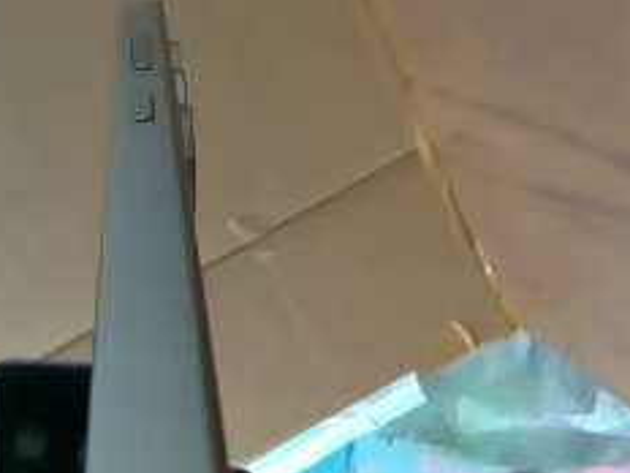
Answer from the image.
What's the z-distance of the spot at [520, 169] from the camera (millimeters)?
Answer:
Its depth is about 686 mm.
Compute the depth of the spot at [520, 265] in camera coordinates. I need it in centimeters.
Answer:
I'd estimate 79.9 cm.
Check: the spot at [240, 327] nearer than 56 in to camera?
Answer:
yes
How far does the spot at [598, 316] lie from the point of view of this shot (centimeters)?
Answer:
About 70.1 cm from the camera.
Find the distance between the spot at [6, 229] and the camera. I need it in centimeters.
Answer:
Approximately 73.1 cm.
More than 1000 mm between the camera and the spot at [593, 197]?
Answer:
no
